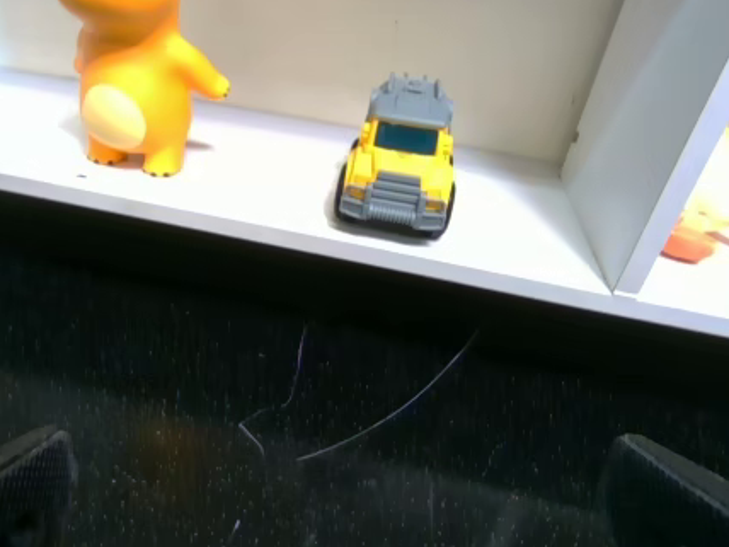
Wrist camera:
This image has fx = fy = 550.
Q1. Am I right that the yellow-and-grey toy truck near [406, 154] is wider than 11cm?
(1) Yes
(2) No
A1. 2

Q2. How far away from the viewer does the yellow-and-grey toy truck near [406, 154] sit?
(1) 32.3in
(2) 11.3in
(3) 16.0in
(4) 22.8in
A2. 2

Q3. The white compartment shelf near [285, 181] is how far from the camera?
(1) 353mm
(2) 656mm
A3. 1

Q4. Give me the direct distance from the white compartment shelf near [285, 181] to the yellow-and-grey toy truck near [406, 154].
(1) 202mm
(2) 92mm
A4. 2

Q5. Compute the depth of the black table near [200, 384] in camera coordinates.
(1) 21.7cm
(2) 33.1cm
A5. 2

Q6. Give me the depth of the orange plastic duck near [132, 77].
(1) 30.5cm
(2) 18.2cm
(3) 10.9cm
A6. 1

